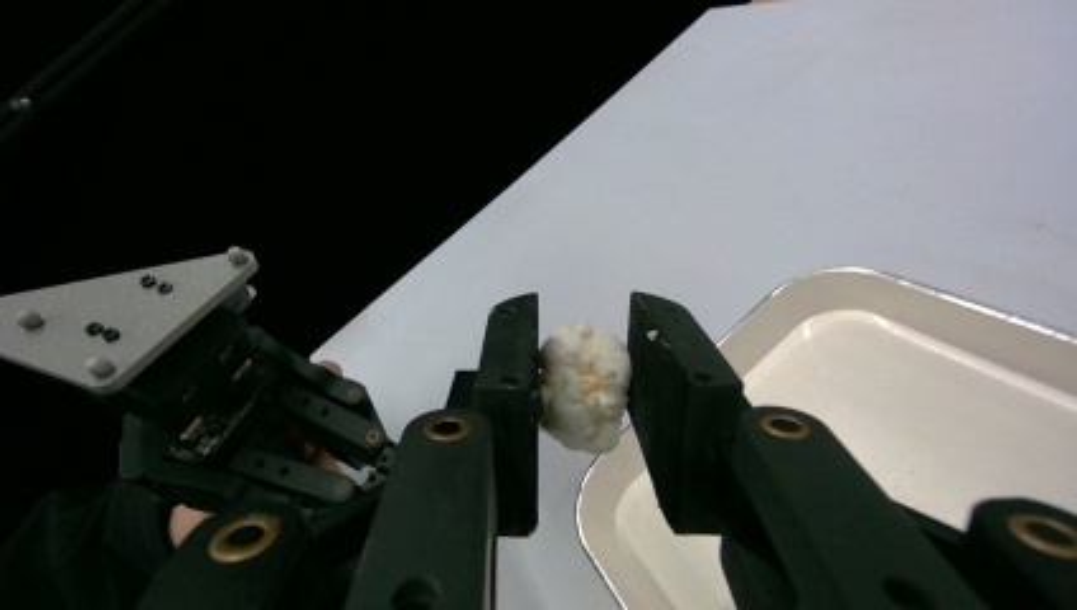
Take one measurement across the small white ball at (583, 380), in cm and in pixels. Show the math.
Physical size ≈ 2.2 cm
Edges: (580, 450), (587, 323)
Apparent size = √((587 - 580)² + (450 - 323)²) = 127 px
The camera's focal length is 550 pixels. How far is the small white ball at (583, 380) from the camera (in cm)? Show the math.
Distance from the camera = focal length × physical size / apparent size = 550 × 2.2 / 127 = 9.5 cm
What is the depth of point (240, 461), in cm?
19.8
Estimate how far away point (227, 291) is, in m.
0.179
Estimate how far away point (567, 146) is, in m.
0.516
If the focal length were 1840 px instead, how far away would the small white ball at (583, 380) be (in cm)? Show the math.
Distance from the camera = focal length × physical size / apparent size = 1840 × 2.2 / 127 = 31.9 cm
